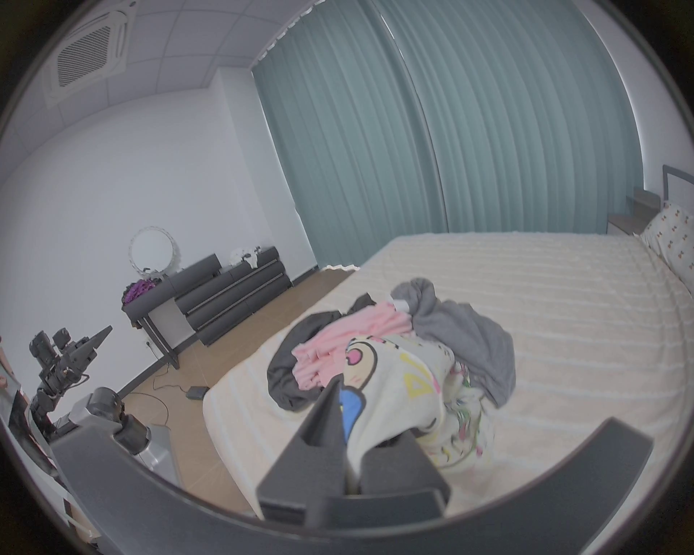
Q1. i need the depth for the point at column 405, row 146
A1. The camera sees the point at column 405, row 146 at a depth of 4 ft.

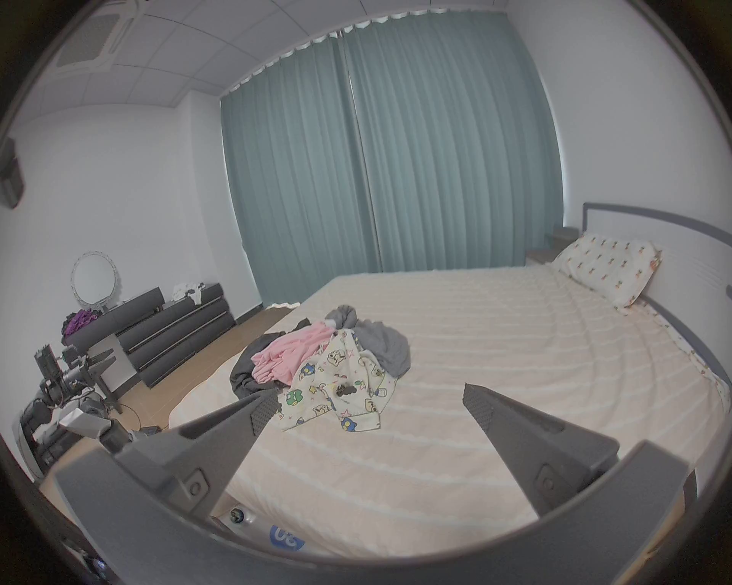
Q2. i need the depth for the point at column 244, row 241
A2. The camera sees the point at column 244, row 241 at a depth of 7 ft.

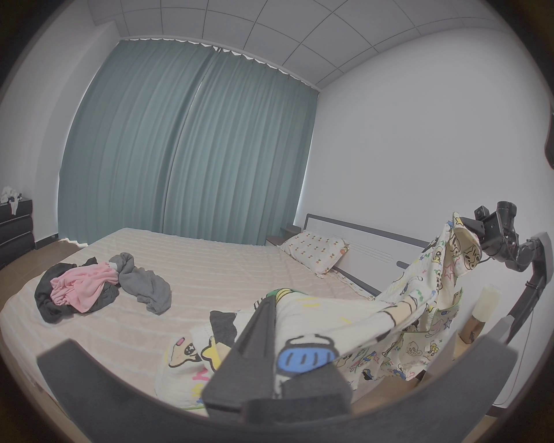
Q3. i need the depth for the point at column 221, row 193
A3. The camera sees the point at column 221, row 193 at a depth of 5 ft.

